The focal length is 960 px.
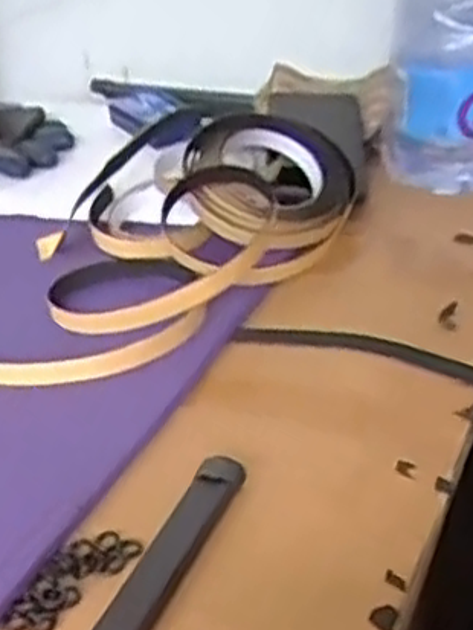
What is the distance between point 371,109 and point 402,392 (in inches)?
15.49

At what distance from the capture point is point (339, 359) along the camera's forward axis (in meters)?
0.589

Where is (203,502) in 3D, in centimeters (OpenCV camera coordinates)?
(-1.6, 9.3, 47.1)

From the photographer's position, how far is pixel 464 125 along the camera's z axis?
0.775 meters

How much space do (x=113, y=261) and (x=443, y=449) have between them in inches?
12.36

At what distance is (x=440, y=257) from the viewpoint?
2.384 ft

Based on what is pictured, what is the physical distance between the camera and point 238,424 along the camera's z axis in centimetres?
52.8

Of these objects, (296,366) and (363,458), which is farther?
(296,366)

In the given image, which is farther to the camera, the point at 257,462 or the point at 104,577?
the point at 257,462

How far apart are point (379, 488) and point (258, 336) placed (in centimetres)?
16.2

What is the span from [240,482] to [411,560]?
0.301 feet

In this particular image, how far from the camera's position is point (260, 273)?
67.0 cm

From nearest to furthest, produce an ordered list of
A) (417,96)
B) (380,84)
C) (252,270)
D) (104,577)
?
(104,577) → (252,270) → (417,96) → (380,84)

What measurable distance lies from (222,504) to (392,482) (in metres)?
0.095

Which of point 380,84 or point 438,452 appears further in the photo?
point 380,84

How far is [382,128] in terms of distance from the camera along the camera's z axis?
2.882 ft

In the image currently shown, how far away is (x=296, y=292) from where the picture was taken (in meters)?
0.698

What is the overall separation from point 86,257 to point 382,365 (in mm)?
284

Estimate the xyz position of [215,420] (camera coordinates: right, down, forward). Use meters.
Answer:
(-0.011, 0.059, 0.531)

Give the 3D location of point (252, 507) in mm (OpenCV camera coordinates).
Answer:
(8, 97, 481)

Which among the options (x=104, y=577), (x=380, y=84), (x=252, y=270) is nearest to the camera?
(x=104, y=577)

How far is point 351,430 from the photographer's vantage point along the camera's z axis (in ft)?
1.749

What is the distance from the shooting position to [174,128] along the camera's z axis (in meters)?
0.921
